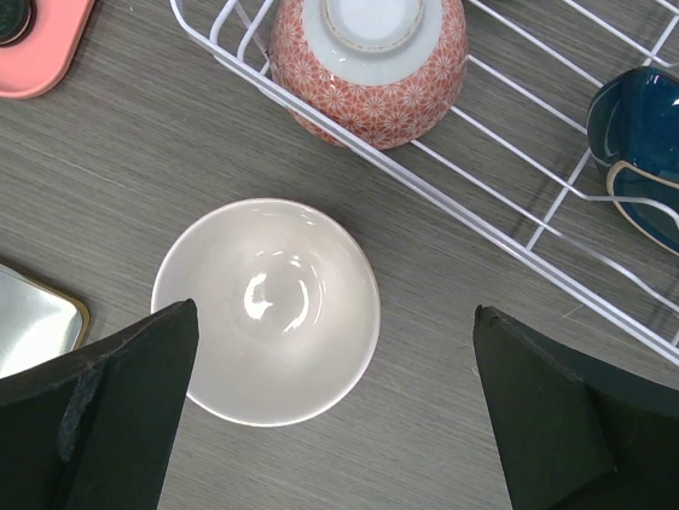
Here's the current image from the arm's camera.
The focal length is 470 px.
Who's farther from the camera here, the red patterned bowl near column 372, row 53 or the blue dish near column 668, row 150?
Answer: the red patterned bowl
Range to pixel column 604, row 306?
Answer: 210 mm
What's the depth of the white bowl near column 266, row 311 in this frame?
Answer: 295 mm
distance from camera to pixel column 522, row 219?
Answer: 302 mm
